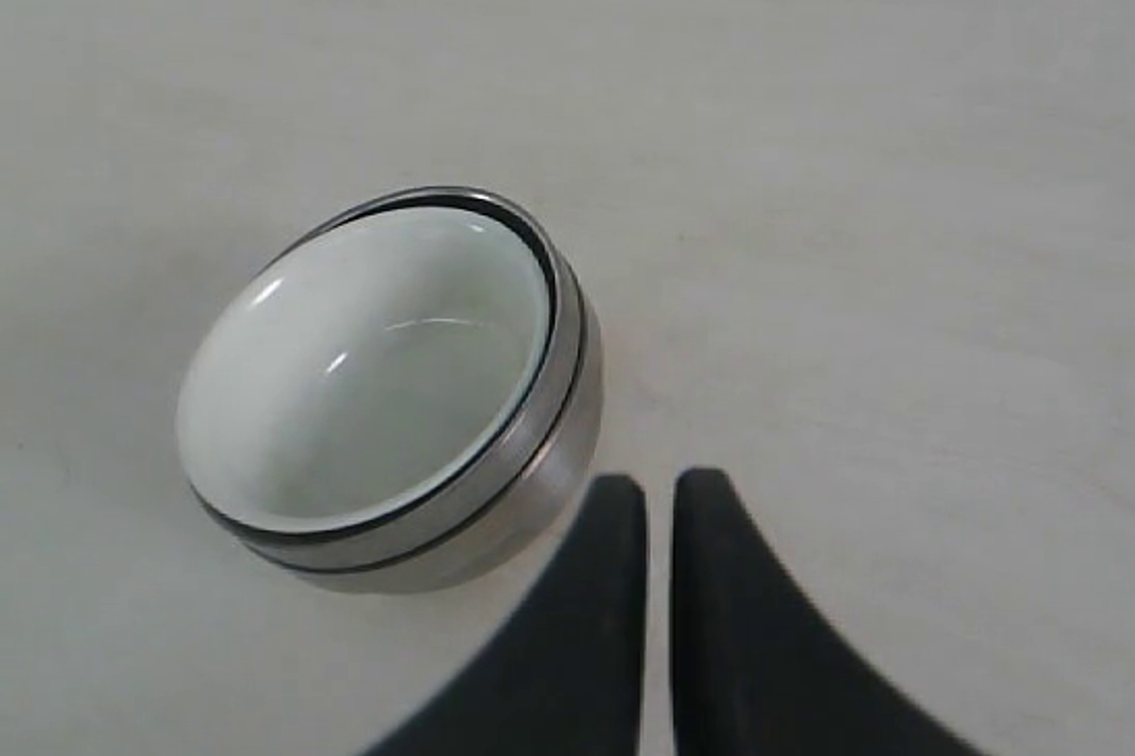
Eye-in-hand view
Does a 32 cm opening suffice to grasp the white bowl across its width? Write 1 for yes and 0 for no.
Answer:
1
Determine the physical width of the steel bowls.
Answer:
approx. 13 cm
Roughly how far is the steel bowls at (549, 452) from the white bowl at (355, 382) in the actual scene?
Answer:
approx. 9 cm
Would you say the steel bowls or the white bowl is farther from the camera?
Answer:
the white bowl
